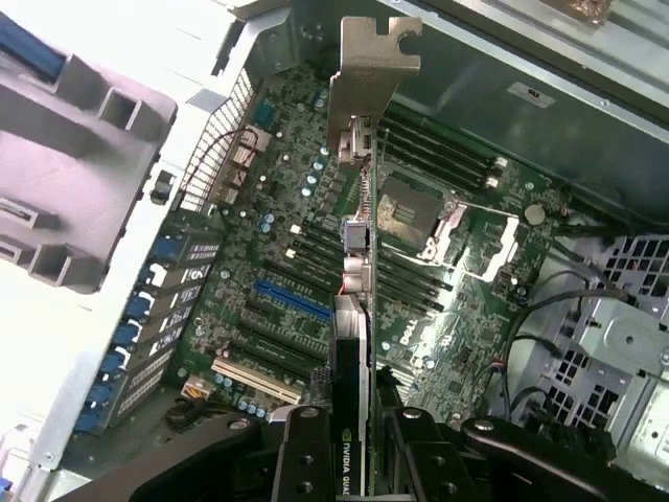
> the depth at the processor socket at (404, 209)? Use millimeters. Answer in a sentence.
The depth of the processor socket at (404, 209) is 384 mm.
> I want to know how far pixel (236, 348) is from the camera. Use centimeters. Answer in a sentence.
Measured from the camera, pixel (236, 348) is 37.8 cm away.
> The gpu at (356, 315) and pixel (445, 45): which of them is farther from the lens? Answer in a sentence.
In this photo, of the gpu at (356, 315) and pixel (445, 45), the more distant one is pixel (445, 45).
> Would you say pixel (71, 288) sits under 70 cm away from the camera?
yes
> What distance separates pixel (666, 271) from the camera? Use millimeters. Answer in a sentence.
The distance between the lens and pixel (666, 271) is 333 mm.
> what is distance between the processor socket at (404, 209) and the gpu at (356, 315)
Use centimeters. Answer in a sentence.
The straight-line distance between the processor socket at (404, 209) and the gpu at (356, 315) is 26.0 cm.
